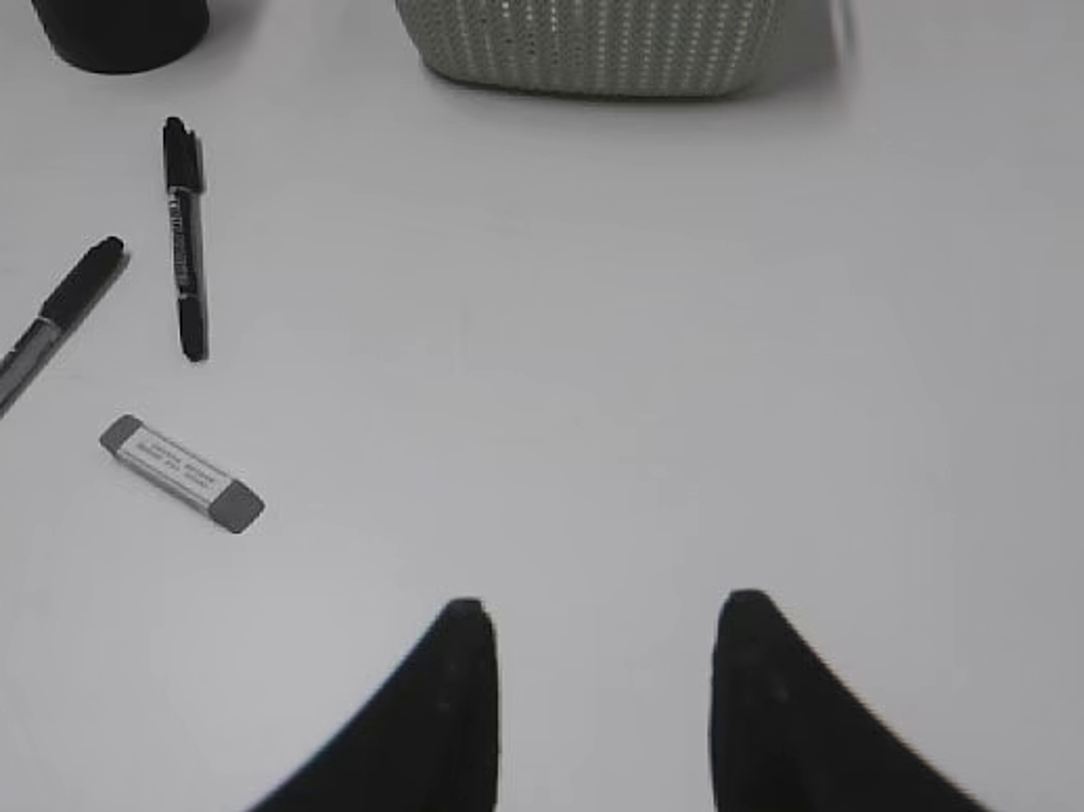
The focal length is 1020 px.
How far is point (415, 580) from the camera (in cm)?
34.9
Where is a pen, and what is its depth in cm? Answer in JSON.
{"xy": [187, 235], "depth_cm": 42.2}
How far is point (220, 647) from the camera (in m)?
0.334
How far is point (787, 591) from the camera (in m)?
0.353
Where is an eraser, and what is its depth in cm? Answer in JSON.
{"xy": [181, 476], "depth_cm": 35.5}
